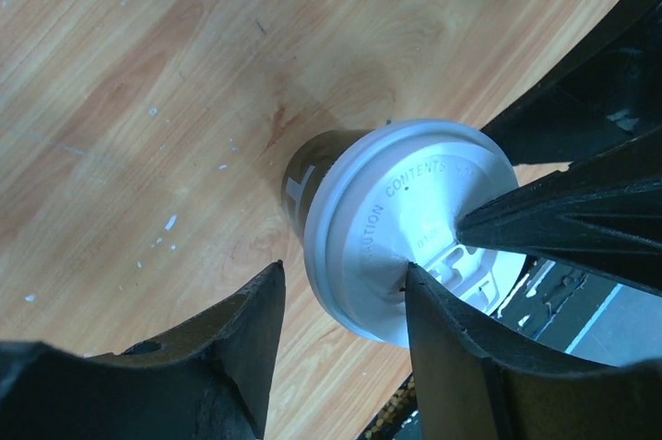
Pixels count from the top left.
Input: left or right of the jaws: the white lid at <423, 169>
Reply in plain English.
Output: Measured against the claw, the white lid at <423, 169> lies right.
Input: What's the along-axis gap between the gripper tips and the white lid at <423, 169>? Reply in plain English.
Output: Along where the gripper points, the separation between its tips and the white lid at <423, 169> is 0.7 in.
